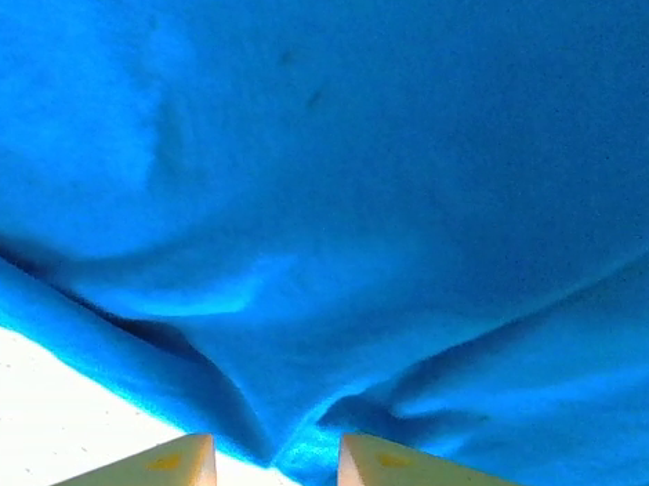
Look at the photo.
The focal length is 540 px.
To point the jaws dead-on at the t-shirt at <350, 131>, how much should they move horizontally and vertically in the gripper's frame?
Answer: Right: 20 mm; up: 40 mm.
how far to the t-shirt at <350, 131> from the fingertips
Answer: 87 mm.
